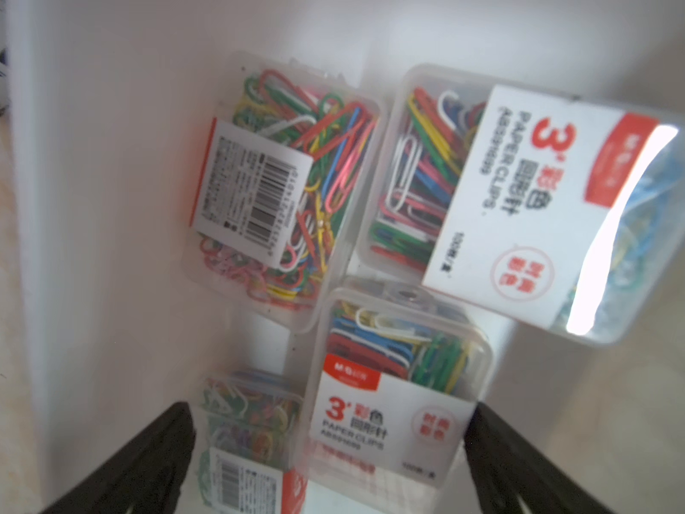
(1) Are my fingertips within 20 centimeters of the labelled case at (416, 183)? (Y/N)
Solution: Y.
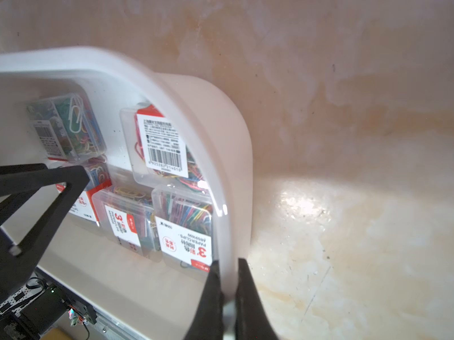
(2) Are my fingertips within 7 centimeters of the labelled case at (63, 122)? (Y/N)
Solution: N.
